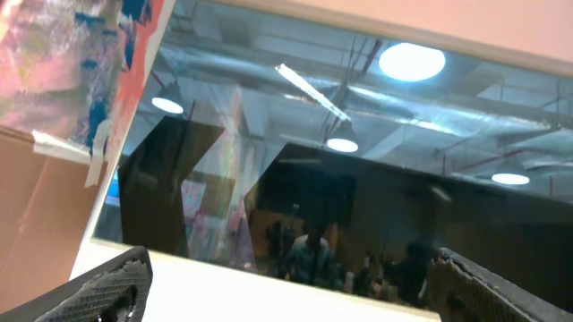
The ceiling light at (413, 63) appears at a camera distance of 101.2cm.
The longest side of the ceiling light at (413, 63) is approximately 21.8cm.
